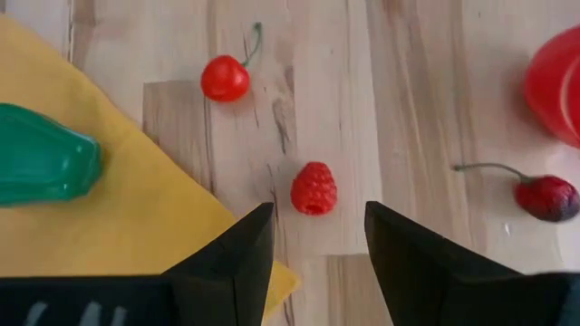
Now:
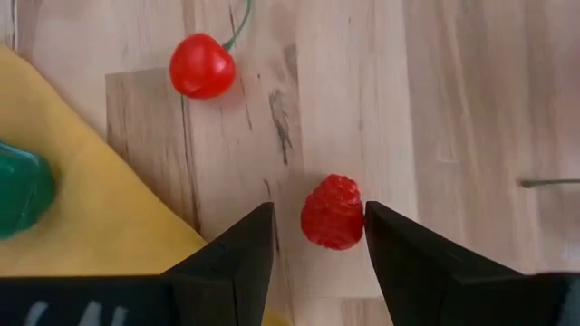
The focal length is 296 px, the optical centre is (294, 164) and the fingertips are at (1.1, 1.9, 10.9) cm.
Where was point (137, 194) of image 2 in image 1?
[171, 173]
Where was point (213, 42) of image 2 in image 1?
[235, 61]
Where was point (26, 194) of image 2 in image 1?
[87, 167]
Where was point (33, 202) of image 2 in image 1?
[90, 174]
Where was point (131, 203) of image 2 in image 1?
[167, 177]
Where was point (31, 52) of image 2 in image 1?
[83, 65]
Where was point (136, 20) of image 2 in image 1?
[169, 43]
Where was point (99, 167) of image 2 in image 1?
[141, 151]
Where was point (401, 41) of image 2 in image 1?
[369, 67]
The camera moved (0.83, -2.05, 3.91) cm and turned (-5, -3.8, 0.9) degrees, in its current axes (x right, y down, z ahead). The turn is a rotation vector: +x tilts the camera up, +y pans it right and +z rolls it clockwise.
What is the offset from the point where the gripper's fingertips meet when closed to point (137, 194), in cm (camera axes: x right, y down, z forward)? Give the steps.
Same point in image 1: (171, 173)
Lens distortion: small
With the camera's turn undone = (171, 173) rotated by (5, 3.8, -0.9) degrees = (193, 149)
Disparity in x = 193 - 137 = 56 px
Pixels from centre = 193 - 294 = -101 px
Depth = (focal length · move right - pixels from centre · move ahead) / disparity = (296 · 0.83 - (-101) · 3.91) / 56 = (245.68 - (-394.91)) / 56 = 640.59 / 56 = 11.4 cm
Right of the camera = (x - centre x) · depth / focal length = (137 - 294) · 11.4 / 296 = -6.0 cm
Down from the camera = (y - centre y) · depth / focal length = (194 - 164) · 11.4 / 296 = 1.2 cm
Offset = (right, down, depth) - fingertips = (-6.0, 1.2, 11.4) - (1.1, 1.9, 10.9) = (-7.1, -0.7, 0.5) cm
Between the fingers? no
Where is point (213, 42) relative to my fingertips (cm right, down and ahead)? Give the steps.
Same point in image 1: (235, 61)
Lens distortion: small
With the camera's turn undone = (235, 61) rotated by (5, 3.8, -0.9) degrees = (252, 33)
Disparity in x = 252 - 213 = 39 px
Pixels from centre = 252 - 294 = -42 px
Depth = (focal length · move right - pixels from centre · move ahead) / disparity = (296 · 0.83 - (-42) · 3.91) / 39 = (245.68 - (-164.22)) / 39 = 409.9 / 39 = 10.5 cm
Right of the camera = (x - centre x) · depth / focal length = (213 - 294) · 10.5 / 296 = -2.9 cm
Down from the camera = (y - centre y) · depth / focal length = (42 - 164) · 10.5 / 296 = -4.3 cm
Offset = (right, down, depth) - fingertips = (-2.9, -4.3, 10.5) - (1.1, 1.9, 10.9) = (-4.0, -6.2, -0.4) cm
Between the fingers? no
